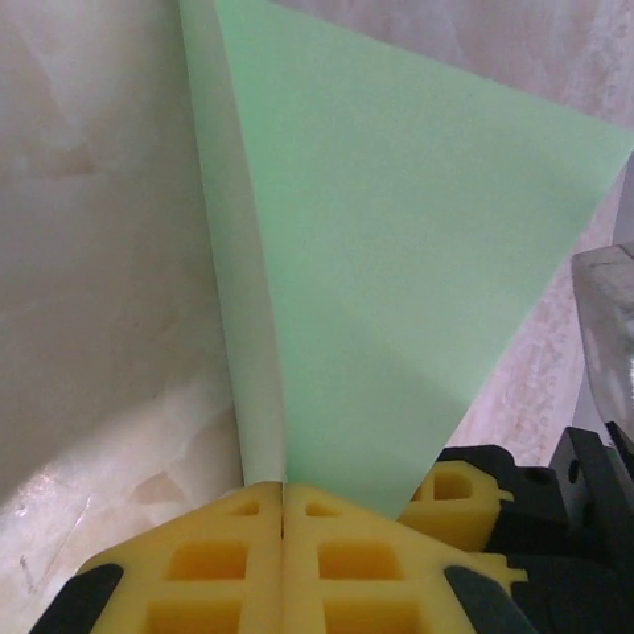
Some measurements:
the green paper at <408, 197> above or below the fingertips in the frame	above
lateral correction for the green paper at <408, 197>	right
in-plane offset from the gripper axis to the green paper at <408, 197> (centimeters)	2 to the right, then 5 up
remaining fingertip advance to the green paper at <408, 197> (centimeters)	3
